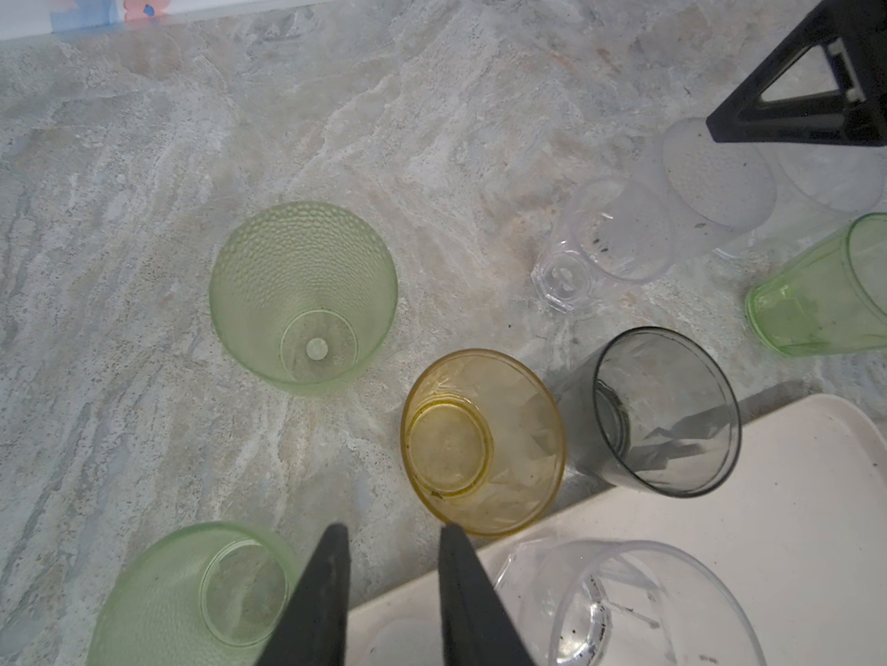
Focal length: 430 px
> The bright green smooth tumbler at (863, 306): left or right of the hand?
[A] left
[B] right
B
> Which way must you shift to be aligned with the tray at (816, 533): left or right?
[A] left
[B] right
B
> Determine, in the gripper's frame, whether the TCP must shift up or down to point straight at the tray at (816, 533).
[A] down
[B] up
A
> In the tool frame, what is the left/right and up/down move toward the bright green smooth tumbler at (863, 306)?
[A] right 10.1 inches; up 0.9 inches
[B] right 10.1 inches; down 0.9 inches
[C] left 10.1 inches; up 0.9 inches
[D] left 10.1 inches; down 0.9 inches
B
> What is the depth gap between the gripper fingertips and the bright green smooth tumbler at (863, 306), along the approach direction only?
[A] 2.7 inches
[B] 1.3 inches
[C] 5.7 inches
C
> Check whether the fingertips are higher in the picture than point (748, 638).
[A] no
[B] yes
B
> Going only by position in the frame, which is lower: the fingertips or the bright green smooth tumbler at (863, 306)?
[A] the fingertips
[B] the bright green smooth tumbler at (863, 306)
A
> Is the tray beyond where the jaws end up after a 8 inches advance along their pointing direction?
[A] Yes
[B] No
B
